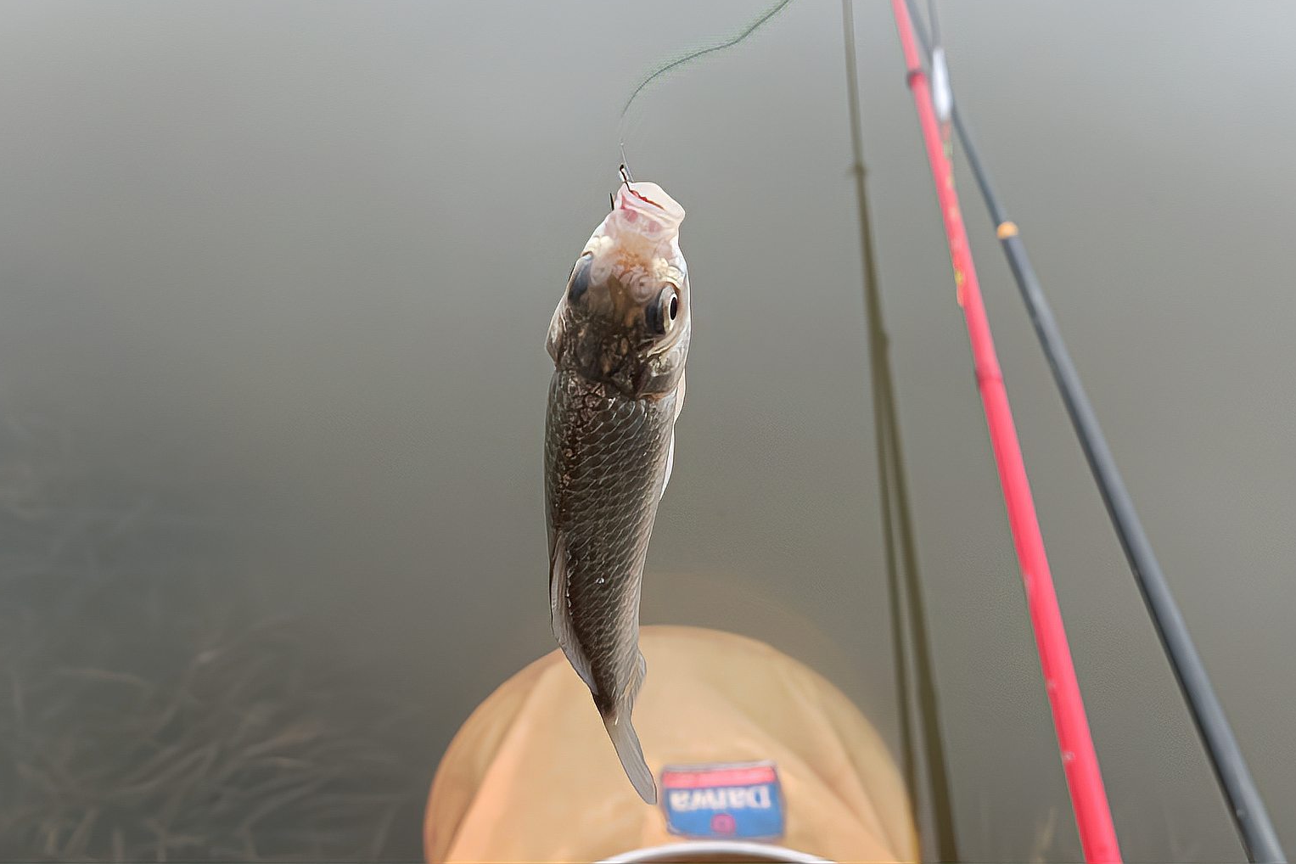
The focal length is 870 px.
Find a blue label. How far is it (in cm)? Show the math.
Location: (722, 799)
Opposite edges: (659, 796), (782, 805)
Apparent size = √((782 - 659)² + (805 - 796)²) = 123 px
Real size ≈ 5.0 cm
Distance = focal length · real size / apparent size = 870 · 5.0 / 123 = 35.4 cm
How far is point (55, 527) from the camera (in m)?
0.481
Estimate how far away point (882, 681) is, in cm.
45.2
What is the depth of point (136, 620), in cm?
46.9
